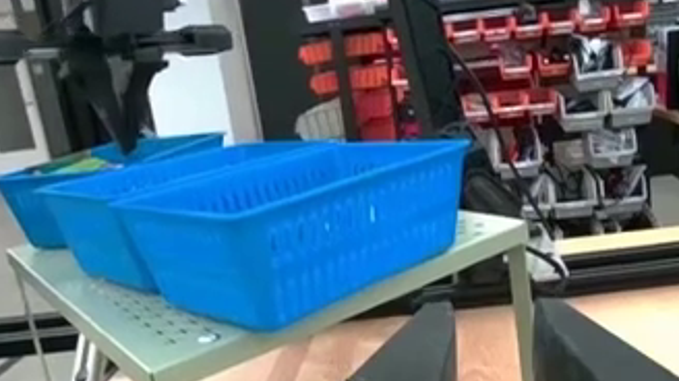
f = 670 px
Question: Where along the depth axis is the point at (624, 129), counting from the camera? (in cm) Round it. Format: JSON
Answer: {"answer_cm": 206}

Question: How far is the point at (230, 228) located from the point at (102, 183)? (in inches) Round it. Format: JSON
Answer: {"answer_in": 8}

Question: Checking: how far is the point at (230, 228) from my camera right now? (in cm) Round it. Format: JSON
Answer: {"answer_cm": 26}

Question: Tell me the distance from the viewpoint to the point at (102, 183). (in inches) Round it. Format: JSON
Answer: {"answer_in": 17}

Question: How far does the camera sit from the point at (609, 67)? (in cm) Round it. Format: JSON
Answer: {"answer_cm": 205}

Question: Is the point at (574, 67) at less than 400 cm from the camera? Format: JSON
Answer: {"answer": true}

